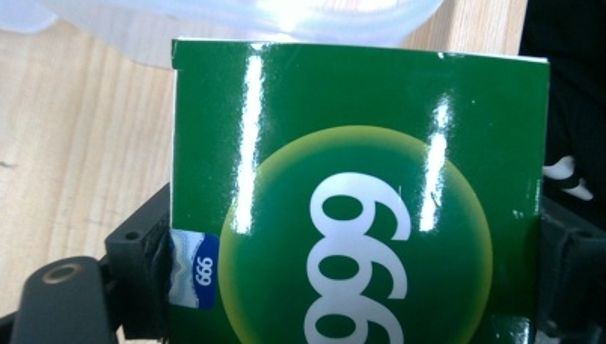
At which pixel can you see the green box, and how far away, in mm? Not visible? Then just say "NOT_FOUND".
(362,199), 70 mm
